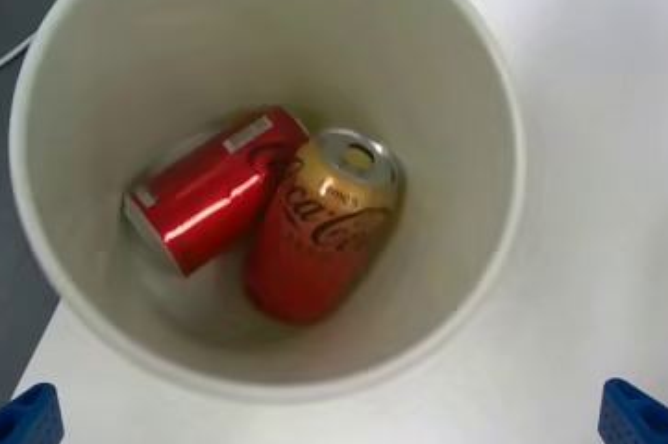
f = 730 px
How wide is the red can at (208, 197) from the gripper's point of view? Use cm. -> 6.1 cm
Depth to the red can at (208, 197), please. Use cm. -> 43.5 cm
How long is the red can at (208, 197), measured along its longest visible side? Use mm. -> 116 mm
